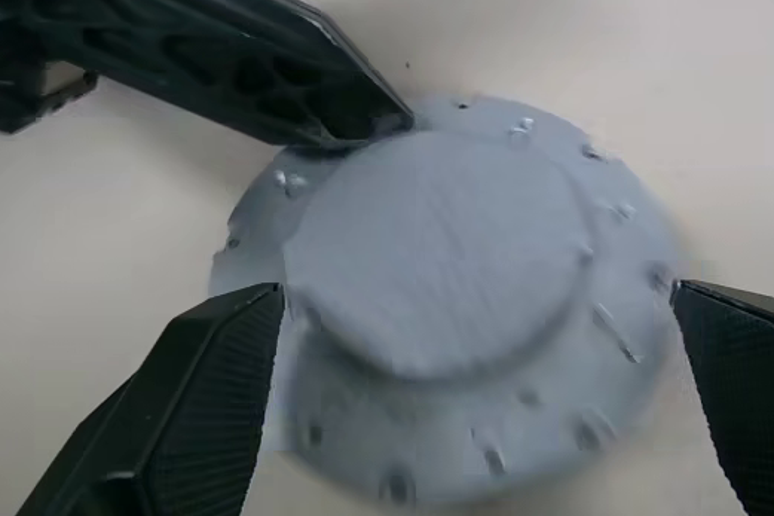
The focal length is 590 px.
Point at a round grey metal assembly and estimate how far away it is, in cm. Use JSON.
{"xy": [473, 265], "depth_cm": 11.0}
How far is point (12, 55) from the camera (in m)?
0.11
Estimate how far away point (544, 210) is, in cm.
11.6
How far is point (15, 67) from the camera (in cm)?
11.1
